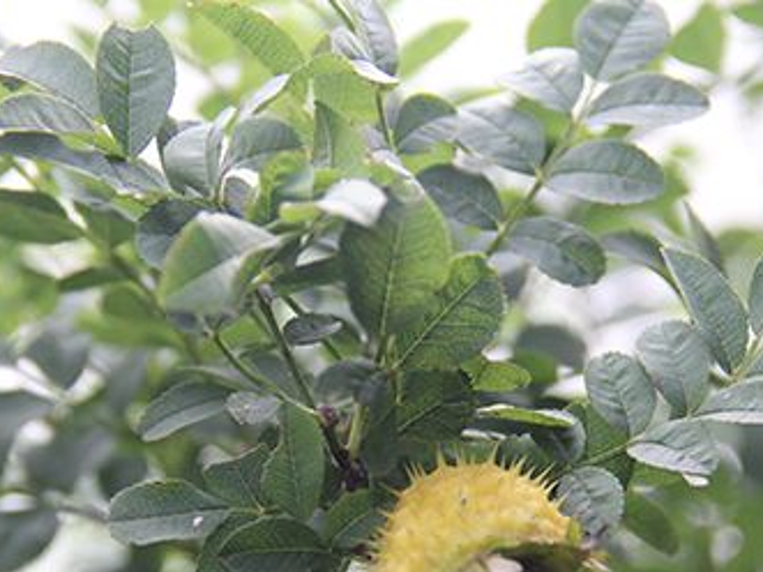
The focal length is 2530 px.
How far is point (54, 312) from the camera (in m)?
0.520
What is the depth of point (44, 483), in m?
0.506
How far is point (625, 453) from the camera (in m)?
0.403
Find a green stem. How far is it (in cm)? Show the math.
Location: (542, 171)
Endpoints: (489, 254), (591, 84)
Apparent size = √((591 - 489)² + (254 - 84)²) = 198 px
Real size ≈ 3.4 cm
Depth = focal length × real size / apparent size = 2530 × 3.4 / 198 = 43.4 cm
